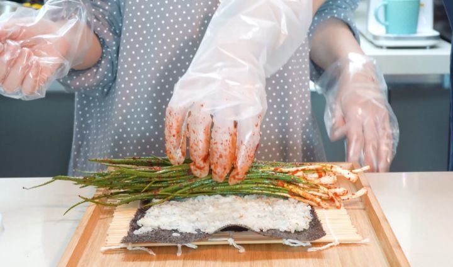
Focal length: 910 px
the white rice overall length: 177 mm
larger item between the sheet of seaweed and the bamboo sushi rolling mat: the bamboo sushi rolling mat
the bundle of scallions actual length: 362 mm
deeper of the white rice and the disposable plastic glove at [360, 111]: the disposable plastic glove
